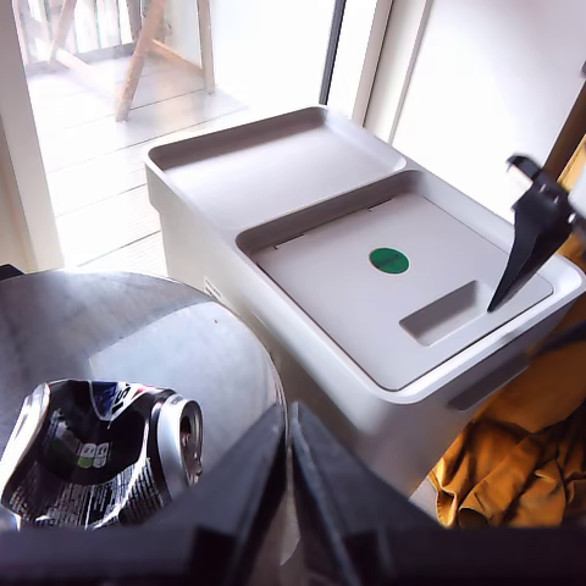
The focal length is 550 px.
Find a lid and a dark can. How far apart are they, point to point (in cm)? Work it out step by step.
Lid: at (397, 280), depth ≈ 48.5 cm
Dark can: at (101, 452), depth ≈ 31.9 cm
Gap in the image plane ≈ 23.3 cm
Depth gap = 48.5 - 31.9 = 16.6 cm
Total distance = √(gap in the image plane² + depth gap²) = √(23.3² + 16.6²) = 28.6 cm
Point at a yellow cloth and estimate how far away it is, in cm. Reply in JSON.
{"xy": [524, 466], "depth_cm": 102.9}
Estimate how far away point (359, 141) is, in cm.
64.7
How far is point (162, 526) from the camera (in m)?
0.079
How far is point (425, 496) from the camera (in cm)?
105.7
